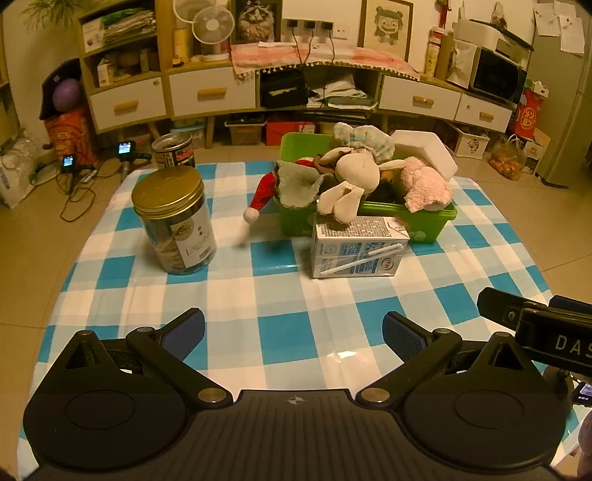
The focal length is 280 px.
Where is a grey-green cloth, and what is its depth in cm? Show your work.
Position in the image: (298, 185)
Endpoints: (279, 182), (318, 192)
Size in the image = sqrt((318 - 279)^2 + (192 - 182)^2) = 40 px
Real size: about 4.3 cm
Depth = focal length * real size / size in the image = 280 * 4.3 / 40 = 30.1 cm
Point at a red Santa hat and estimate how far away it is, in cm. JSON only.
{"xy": [261, 196], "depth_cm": 31.2}
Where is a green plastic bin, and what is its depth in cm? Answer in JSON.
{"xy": [429, 222], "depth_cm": 34.3}
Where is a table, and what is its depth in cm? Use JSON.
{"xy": [289, 296], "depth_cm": 30.8}
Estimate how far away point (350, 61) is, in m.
0.959
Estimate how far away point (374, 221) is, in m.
0.302
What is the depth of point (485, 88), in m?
1.005
